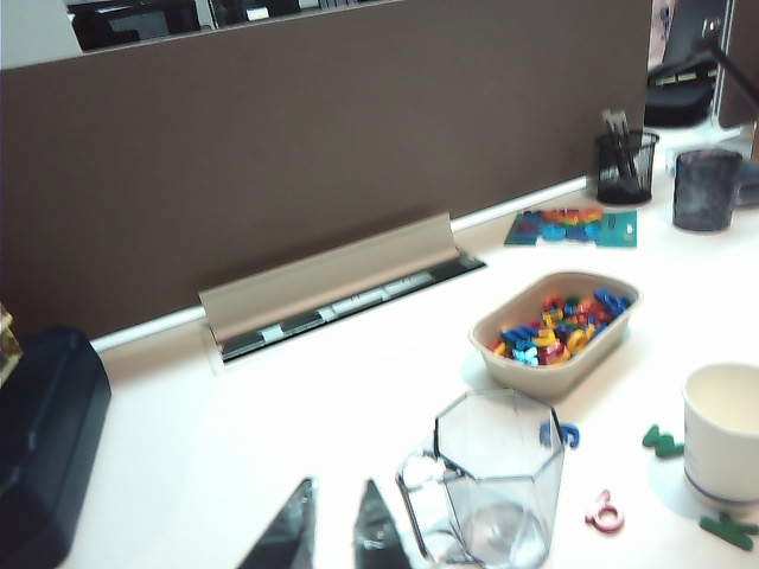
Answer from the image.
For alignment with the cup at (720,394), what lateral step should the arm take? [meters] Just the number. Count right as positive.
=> 0.244
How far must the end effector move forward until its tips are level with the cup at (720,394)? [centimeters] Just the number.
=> 23.9
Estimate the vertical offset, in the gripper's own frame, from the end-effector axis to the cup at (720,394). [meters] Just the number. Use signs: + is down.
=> 0.176
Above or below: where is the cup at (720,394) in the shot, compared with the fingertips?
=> above
